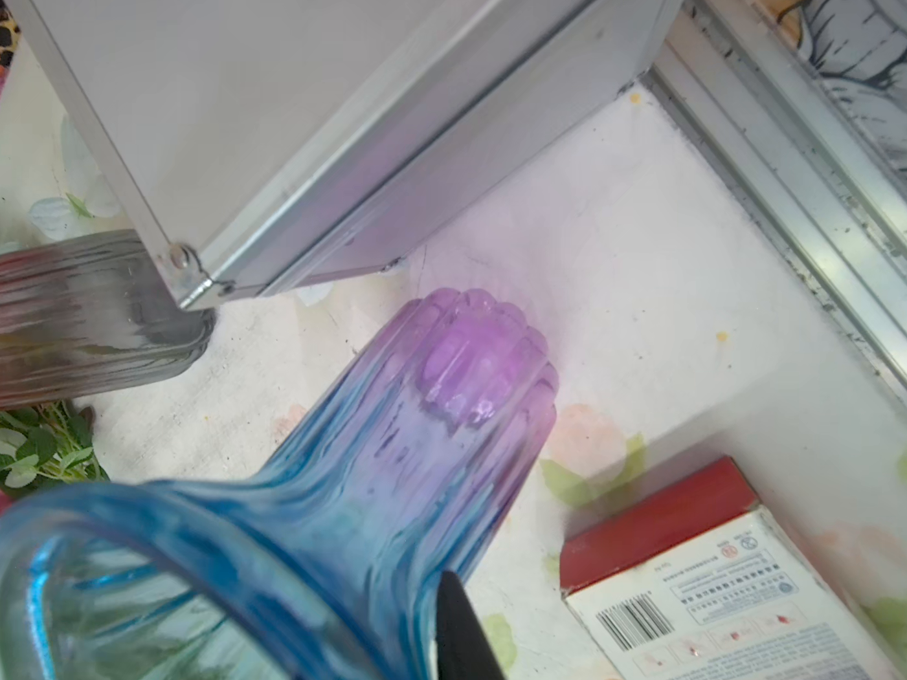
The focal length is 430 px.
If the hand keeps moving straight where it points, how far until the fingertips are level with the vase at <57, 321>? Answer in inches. That'd be 6.1in.
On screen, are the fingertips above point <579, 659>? Yes.
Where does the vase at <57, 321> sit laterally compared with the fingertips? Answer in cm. Roughly 18.7cm left.
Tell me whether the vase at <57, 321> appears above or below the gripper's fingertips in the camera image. In the camera image, the vase at <57, 321> is above the gripper's fingertips.
